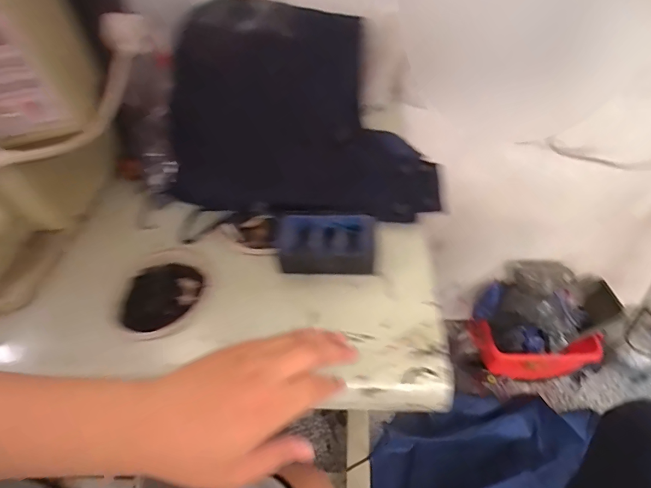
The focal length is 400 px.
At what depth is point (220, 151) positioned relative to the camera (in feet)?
1.726

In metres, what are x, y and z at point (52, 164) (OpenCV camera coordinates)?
(-0.284, -0.083, 0.415)

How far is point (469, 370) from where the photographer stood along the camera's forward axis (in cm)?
104.2

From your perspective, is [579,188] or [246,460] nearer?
[246,460]

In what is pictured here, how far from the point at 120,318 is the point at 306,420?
73.8 centimetres

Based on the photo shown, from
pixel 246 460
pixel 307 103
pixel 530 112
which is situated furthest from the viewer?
pixel 530 112

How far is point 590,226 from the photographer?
0.861 m

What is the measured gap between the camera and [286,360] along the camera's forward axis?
0.262m

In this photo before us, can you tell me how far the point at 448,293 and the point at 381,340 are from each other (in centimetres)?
73.4

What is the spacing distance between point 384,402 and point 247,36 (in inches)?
18.01

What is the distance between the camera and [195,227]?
1.445 feet

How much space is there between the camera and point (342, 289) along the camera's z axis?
0.377 m

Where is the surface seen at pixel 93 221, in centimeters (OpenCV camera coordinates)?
(-26.2, -2.6, 45.0)

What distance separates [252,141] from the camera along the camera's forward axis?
1.763ft

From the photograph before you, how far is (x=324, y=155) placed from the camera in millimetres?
444

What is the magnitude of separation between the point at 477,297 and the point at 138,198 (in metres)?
0.840

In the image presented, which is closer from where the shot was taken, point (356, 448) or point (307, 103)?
point (307, 103)

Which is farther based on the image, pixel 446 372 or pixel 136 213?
pixel 136 213

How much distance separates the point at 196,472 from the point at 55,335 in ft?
0.800

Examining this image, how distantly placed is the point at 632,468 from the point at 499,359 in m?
0.629

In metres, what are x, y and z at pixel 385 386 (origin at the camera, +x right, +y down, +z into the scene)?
(0.048, 0.115, 0.322)

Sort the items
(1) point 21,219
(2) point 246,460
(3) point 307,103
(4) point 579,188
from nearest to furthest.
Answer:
(2) point 246,460, (1) point 21,219, (3) point 307,103, (4) point 579,188

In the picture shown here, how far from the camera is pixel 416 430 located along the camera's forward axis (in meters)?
0.949
